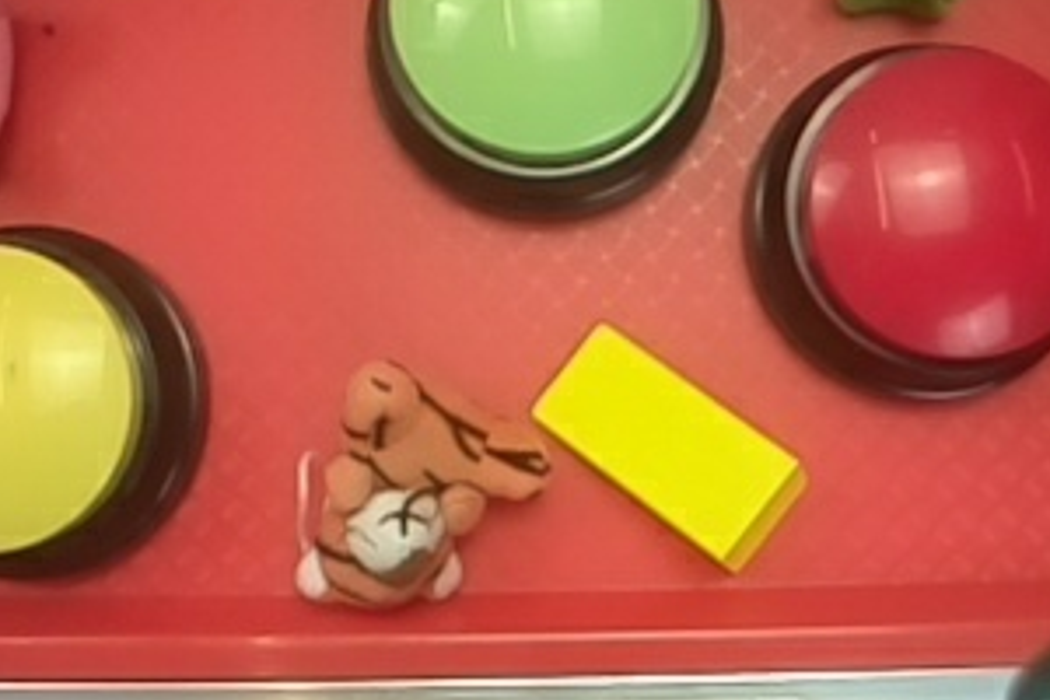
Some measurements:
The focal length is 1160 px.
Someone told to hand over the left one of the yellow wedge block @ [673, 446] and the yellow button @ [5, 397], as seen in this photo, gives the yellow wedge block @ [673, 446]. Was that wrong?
Yes

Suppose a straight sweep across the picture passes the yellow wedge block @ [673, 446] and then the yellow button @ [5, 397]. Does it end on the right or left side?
Left

